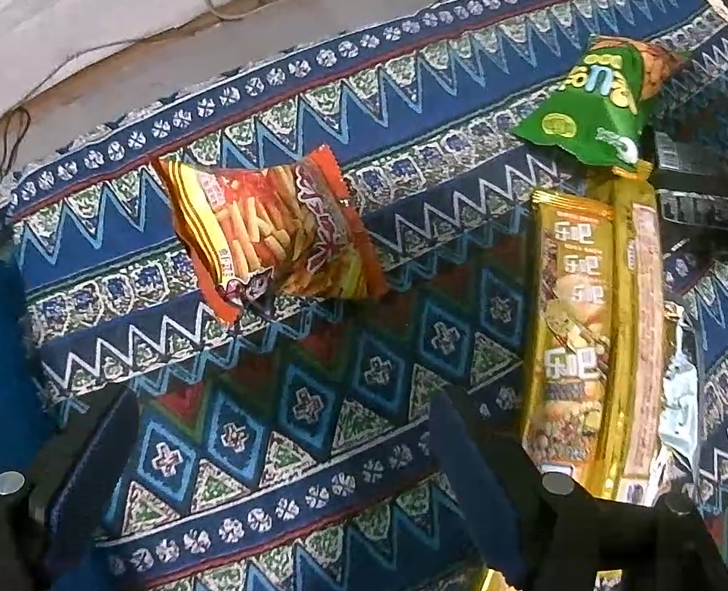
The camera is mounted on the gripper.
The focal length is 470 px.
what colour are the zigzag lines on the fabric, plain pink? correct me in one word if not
white
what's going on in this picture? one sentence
a gripper is reaching over a patterned fabric surface with several colourful snack packages lying on it.
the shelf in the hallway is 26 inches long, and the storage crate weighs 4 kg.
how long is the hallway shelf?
26 inches long
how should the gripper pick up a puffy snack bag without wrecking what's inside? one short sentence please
grip it gently by a sealed edge so the contents don't get crushed.
Depth estimate for the patterned cloth at pixel (284, 512), please. Roughly is fine. Say it as you would aloud.
Nineteen centimetres.
